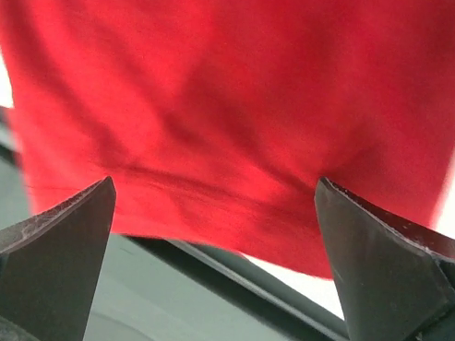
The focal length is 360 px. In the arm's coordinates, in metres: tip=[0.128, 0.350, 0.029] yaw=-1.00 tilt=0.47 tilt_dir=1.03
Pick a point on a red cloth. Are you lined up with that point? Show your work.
Red cloth: pixel (216, 63)
Where the gripper would land: (220, 170)
Gap right in the picture ≈ -0.002 m
Gap up in the picture ≈ 0.049 m
Picture right, in the arm's axes = (cos(yaw), sin(yaw)) = (cos(-1.00), sin(-1.00)) = (0.540, -0.841)
Picture up, in the arm's axes = (-sin(yaw), cos(yaw)) = (0.841, 0.540)
Move = gap right × picture right + gap up × picture up = -0.002 × (0.540, -0.841) + 0.049 × (0.841, 0.540) = (0.040, 0.028) m
Goal = tip + move = (0.128, 0.350) + (0.040, 0.028) = (0.168, 0.378) m
Distance to move = √(0.040² + 0.028²) = 0.049 m
Lined up (within 0.02 m)? 0.049 ≥ 0.02, so no
